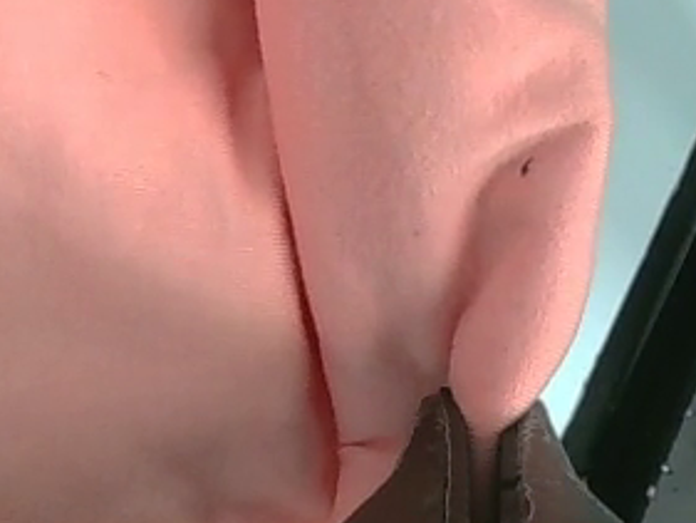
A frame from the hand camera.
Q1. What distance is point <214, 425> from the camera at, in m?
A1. Around 0.149 m.

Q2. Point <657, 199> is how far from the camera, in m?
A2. Around 0.229 m.

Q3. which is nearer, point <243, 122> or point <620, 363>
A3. Point <243, 122>.

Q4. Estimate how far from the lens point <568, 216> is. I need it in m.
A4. Around 0.133 m.

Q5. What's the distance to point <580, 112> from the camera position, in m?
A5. Around 0.139 m.

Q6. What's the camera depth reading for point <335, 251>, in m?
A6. Around 0.145 m.

